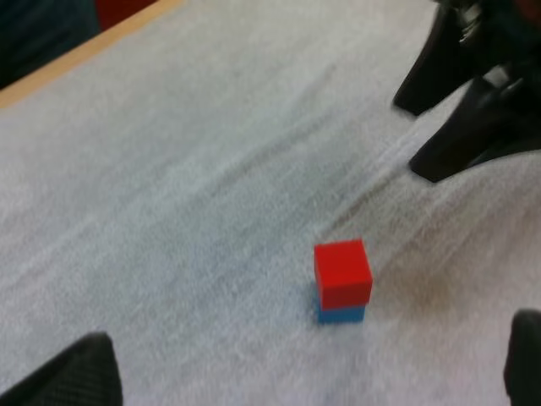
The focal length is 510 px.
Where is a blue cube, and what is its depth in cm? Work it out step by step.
Location: (340, 314)
Edges: (318, 311), (363, 317)
Size in pixels = √((363 - 318)² + (317 - 311)²) = 45 px
Physical size ≈ 3.8 cm
Distance = focal length · physical size / size in pixels = 510 · 3.8 / 45 = 43.1 cm
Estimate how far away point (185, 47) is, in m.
0.68
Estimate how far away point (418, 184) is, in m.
0.50
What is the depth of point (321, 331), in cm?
42.4
